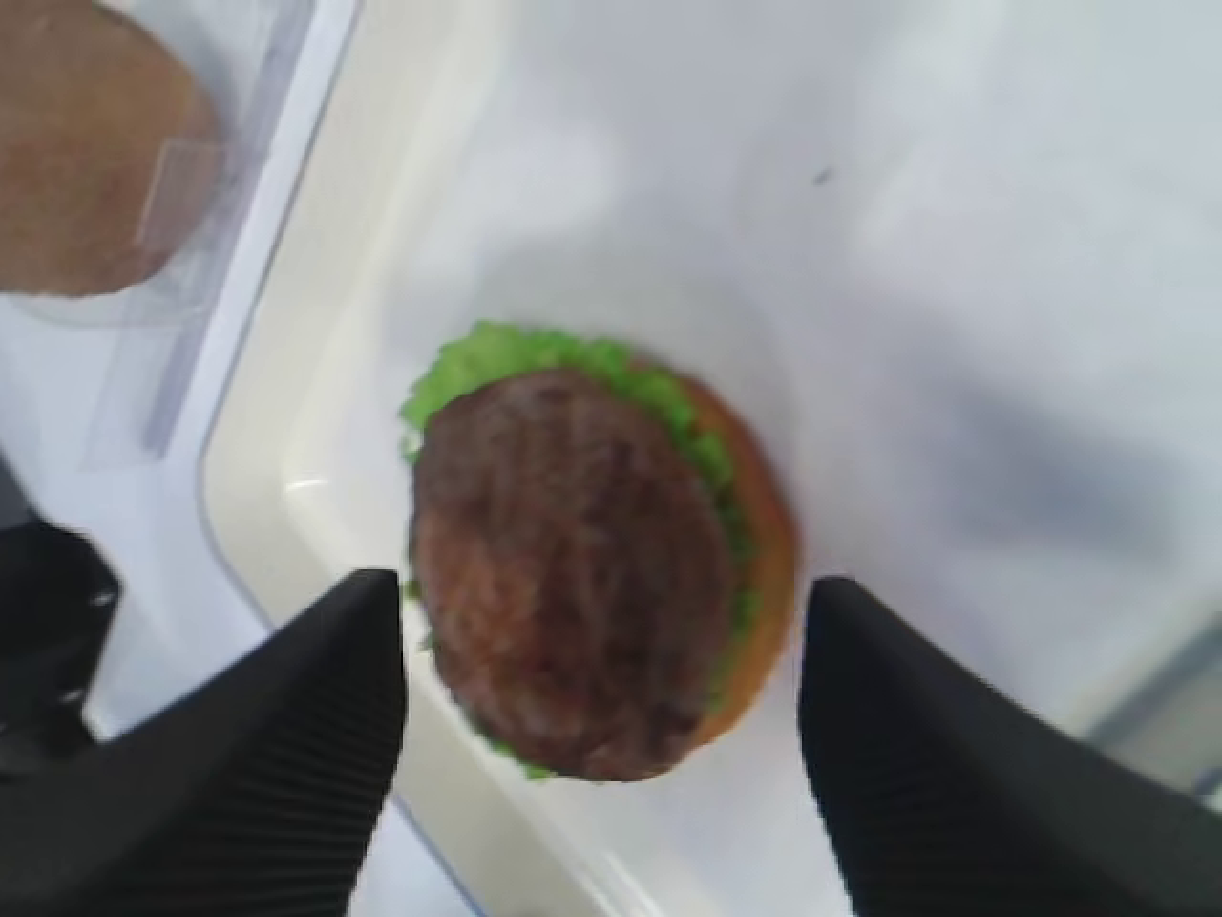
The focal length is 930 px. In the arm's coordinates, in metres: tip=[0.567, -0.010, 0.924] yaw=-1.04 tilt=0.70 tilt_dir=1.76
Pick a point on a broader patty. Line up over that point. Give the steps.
Broader patty: pixel (575, 491)
Going straight down, the gripper lands at: (894, 494)
Error right in the picture ≈ -0.056 m
Error up in the picture ≈ -0.001 m
Picture right, in the arm's axes = (cos(yaw), sin(yaw)) = (cos(-1.04), sin(-1.04)) = (0.506, -0.862)
Picture up, in the arm's axes = (-sin(yaw), cos(yaw)) = (0.862, 0.506)
Move = error right × picture right + error up × picture up = -0.056 × (0.506, -0.862) + (-0.001) × (0.862, 0.506) = (-0.029, 0.048) m
New position = tip + move = (0.567, -0.010) + (-0.029, 0.048) = (0.538, 0.038) m
Distance to move = √((-0.029)² + 0.048²) = 0.056 m
Lined up before moving (within 0.02 m)? 0.056 ≥ 0.02, so no
